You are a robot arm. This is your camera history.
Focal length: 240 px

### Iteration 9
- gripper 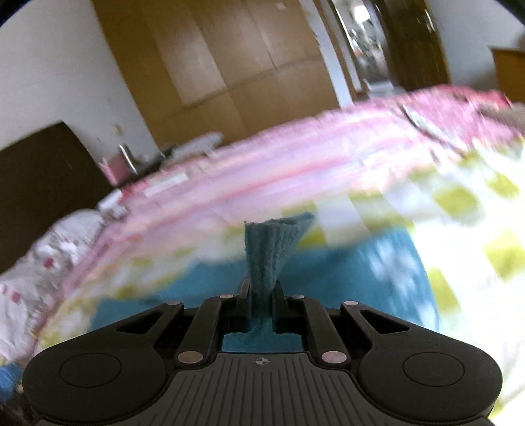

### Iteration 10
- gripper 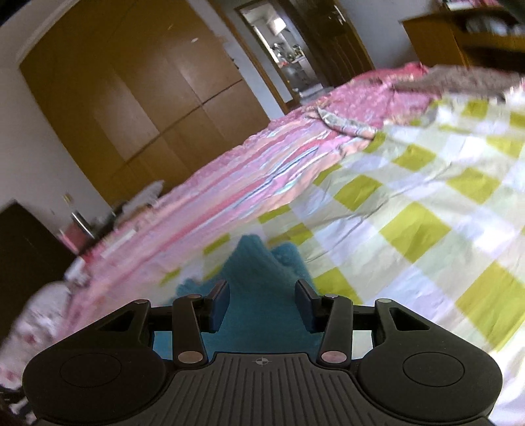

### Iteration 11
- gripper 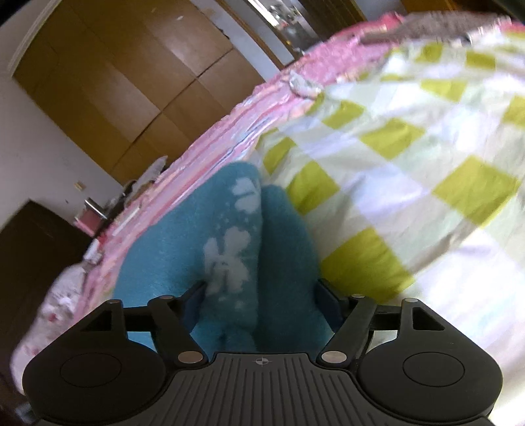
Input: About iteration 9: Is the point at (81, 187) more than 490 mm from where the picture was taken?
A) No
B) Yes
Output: B)
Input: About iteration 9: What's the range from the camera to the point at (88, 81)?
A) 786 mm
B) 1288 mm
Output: B)
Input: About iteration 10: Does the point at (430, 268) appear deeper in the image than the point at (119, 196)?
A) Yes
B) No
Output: B)
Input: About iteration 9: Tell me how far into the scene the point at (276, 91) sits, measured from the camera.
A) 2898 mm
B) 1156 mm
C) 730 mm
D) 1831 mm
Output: D)
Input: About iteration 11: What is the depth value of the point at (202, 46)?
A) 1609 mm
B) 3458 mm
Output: A)
